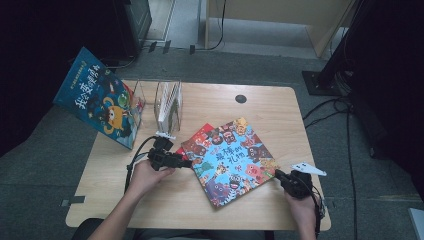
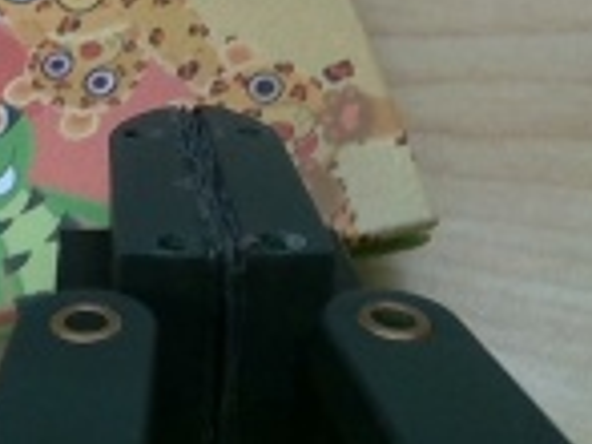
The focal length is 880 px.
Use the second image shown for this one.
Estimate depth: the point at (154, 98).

11.5 cm

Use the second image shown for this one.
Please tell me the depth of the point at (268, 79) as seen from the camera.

11.8 cm

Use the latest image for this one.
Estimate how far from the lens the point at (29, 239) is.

9.9 cm

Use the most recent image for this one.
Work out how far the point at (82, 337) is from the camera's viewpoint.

6.6 cm

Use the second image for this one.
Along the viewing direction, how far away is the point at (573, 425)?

12.8 cm

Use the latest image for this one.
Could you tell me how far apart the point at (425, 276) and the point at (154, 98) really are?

4.8 cm

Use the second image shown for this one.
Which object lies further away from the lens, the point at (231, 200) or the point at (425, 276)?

the point at (425, 276)

